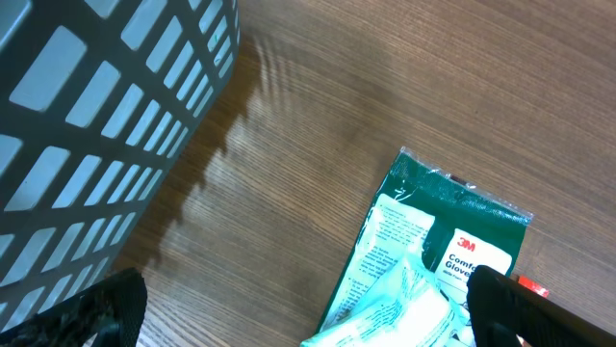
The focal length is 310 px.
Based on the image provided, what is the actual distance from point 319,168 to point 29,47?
22.0cm

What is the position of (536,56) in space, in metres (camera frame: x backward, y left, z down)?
(-0.310, -0.228, -0.118)

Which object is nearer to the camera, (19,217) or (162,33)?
(19,217)

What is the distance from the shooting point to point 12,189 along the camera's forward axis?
10.6 centimetres

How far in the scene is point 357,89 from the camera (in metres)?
0.298

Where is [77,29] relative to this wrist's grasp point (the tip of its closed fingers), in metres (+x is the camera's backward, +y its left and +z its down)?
(-0.002, 0.072, -0.079)

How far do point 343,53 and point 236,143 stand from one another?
134 millimetres

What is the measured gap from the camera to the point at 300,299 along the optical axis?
0.272m

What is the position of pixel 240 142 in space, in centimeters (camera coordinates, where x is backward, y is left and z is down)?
(-28.6, 6.3, -2.9)

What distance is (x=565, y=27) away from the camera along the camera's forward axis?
31.4 centimetres

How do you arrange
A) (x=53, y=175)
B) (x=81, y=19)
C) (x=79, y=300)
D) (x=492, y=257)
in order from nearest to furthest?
(x=79, y=300) < (x=81, y=19) < (x=53, y=175) < (x=492, y=257)

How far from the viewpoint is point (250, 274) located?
0.273 m

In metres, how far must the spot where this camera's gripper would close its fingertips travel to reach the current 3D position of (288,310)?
0.196

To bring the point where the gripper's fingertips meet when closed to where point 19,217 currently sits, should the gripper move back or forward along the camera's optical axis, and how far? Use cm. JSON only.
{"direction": "forward", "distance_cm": 2.1}

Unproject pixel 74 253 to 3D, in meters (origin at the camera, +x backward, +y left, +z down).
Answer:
(-0.172, 0.131, 0.044)

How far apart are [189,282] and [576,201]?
1.197 ft

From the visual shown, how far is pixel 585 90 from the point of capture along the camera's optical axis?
0.308 metres

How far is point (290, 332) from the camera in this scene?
10.57 inches

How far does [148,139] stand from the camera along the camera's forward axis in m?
0.182

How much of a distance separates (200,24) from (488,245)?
0.278 m

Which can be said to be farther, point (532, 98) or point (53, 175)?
point (532, 98)

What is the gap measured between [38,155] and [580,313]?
0.405 m

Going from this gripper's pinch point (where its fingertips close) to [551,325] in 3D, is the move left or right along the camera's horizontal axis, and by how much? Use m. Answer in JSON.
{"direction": "right", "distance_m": 0.051}

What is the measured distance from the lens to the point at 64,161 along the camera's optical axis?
0.122 m

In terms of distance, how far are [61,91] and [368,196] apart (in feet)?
0.762

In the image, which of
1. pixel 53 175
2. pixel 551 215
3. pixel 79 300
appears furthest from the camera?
pixel 551 215

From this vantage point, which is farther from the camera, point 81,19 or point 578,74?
point 578,74
